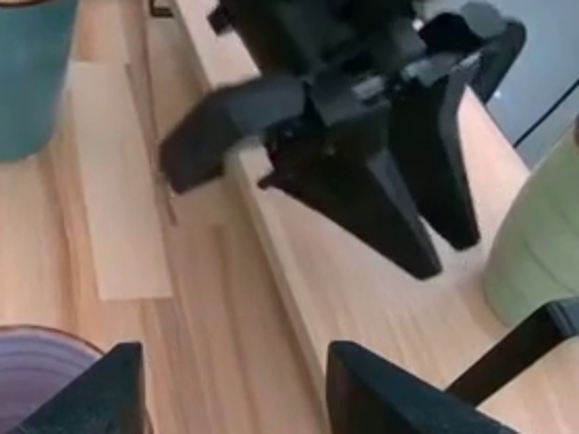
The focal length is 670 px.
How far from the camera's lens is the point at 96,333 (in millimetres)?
339

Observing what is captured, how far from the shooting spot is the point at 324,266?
0.359m

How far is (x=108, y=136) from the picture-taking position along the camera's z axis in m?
0.435

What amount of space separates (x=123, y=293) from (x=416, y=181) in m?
0.164

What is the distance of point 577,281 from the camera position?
31.9 centimetres

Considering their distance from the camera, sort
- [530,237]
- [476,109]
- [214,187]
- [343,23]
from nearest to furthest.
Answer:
[343,23]
[530,237]
[214,187]
[476,109]

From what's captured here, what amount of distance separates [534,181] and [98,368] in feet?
0.941

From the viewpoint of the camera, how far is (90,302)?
0.350m

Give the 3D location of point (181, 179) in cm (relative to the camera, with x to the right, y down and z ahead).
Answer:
(-4.1, -1.4, 25.0)

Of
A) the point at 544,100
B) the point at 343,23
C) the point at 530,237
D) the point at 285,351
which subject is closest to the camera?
the point at 343,23

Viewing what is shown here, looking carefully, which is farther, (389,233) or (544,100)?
(544,100)

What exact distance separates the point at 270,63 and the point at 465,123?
0.755 ft

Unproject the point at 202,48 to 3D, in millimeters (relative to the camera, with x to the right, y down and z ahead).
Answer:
(-59, -112, 450)

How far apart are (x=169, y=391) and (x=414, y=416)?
0.271m

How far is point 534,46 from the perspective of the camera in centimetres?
253.4

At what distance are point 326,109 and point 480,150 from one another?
0.770 ft

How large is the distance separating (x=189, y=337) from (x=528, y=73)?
227.8 centimetres

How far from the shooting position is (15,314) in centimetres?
33.0

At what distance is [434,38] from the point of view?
1.076ft

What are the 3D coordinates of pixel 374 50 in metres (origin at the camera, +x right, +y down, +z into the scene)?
(0.032, -0.065, 0.278)

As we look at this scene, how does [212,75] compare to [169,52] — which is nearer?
[212,75]

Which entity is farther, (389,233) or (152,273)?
(152,273)

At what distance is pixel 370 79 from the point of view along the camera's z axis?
274mm
